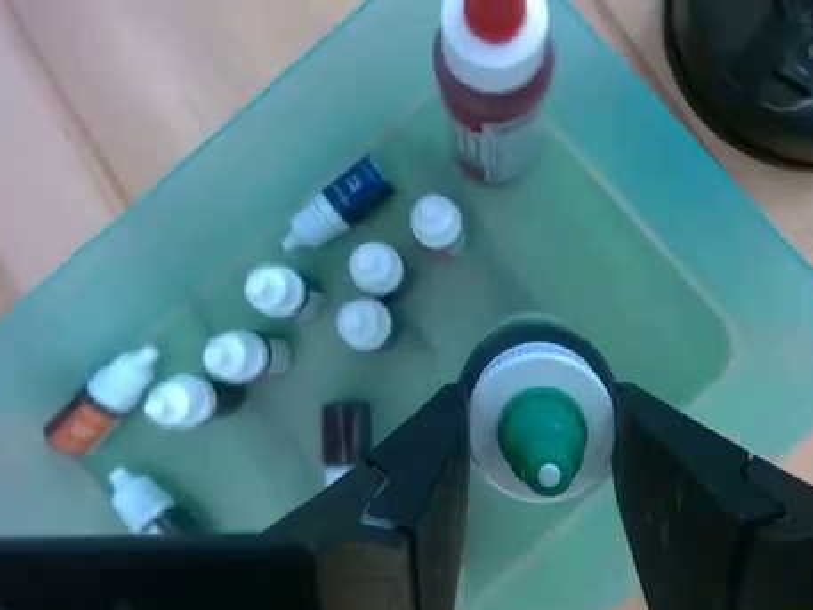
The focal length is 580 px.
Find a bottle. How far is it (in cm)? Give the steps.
Pixel: (109, 397)
Opposite edges: (57, 449), (155, 351)
Span in pixels = √((155 − 57)² + (449 − 351)²) = 139 px
Real span ≈ 4.9 cm
Depth = focal length × real span ÷ span in pixels = 580 × 4.9 ÷ 139 = 20.4 cm
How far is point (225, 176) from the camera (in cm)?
23.9
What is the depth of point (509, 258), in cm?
23.7
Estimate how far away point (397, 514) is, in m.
0.062
